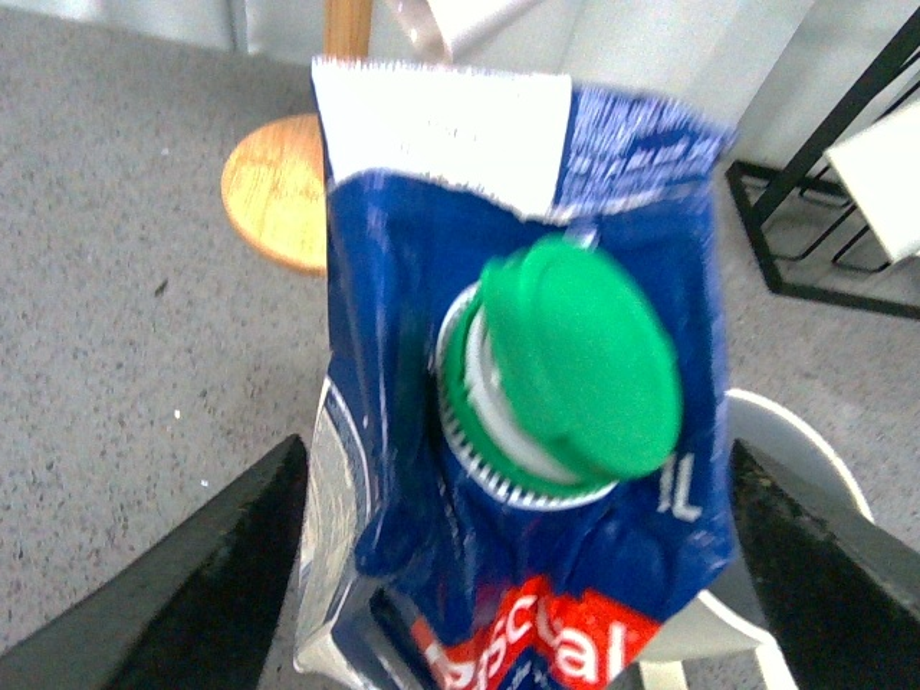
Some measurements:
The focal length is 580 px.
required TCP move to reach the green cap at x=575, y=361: right by 0.002 metres, up by 0.036 metres, back by 0.027 metres
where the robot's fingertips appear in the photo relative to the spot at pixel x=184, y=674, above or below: above
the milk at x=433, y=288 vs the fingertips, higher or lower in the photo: higher
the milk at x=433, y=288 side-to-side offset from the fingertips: left by 0.014 metres
